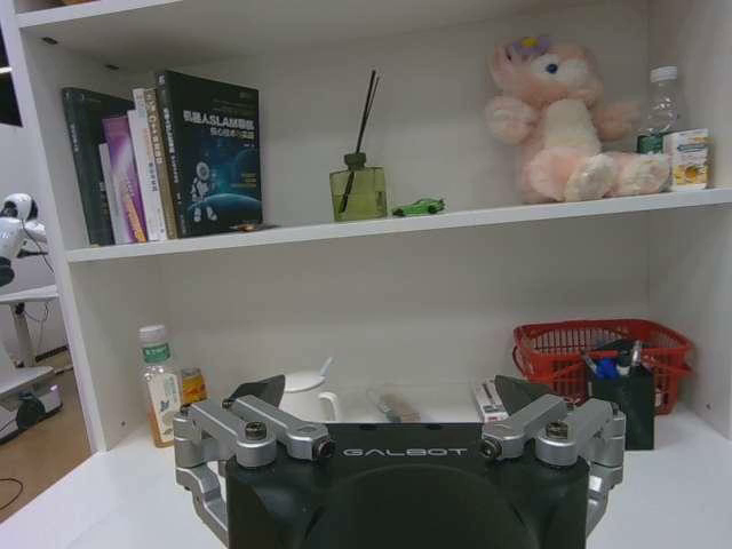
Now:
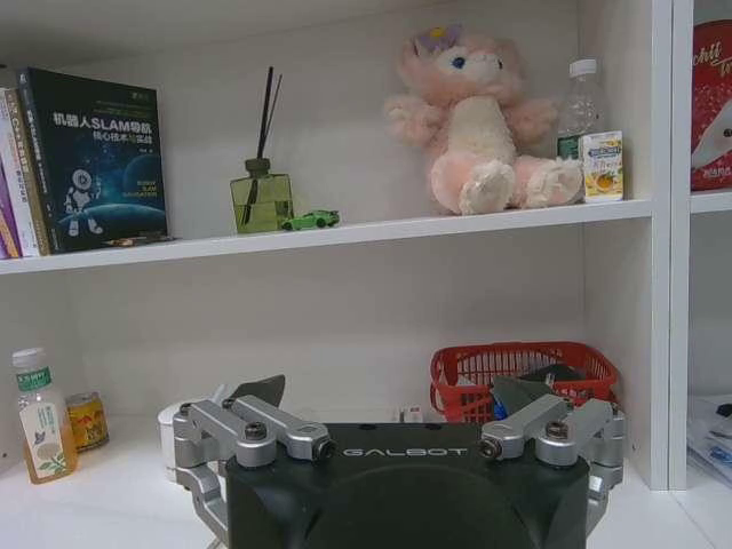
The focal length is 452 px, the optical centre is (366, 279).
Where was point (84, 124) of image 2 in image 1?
[204, 120]
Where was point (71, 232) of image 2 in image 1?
[195, 218]
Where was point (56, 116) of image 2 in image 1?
[185, 113]
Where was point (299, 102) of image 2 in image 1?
[391, 102]
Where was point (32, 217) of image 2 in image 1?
[162, 205]
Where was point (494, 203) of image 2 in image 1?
[597, 191]
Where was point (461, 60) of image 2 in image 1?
[554, 66]
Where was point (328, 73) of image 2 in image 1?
[420, 76]
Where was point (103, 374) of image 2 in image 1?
[192, 354]
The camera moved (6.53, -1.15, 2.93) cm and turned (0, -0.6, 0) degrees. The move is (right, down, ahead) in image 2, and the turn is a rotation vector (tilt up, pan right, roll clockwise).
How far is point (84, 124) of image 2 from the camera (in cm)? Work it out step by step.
Same point in image 1: (204, 120)
Lens distortion: small
Corrected for the turn = (204, 120) rotated by (0, 0.6, 0) degrees = (209, 121)
Parallax in x = 209 - 84 = 125 px
Pixels from centre = 209 - 366 = -157 px
Depth = (focal length · move right - pixels from centre · move ahead) / parallax = (452 · 6.53 - (-157) · 2.93) / 125 = (2951.56 - (-460.01)) / 125 = 3411.57 / 125 = 27.3 cm
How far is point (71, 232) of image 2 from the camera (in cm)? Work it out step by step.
Same point in image 1: (195, 218)
Lens distortion: small
Corrected for the turn = (195, 218) rotated by (0, 0.6, 0) degrees = (200, 218)
Parallax in x = 200 - 71 = 129 px
Pixels from centre = 200 - 366 = -166 px
Depth = (focal length · move right - pixels from centre · move ahead) / parallax = (452 · 6.53 - (-166) · 2.93) / 129 = (2951.56 - (-486.38)) / 129 = 3437.94 / 129 = 26.7 cm
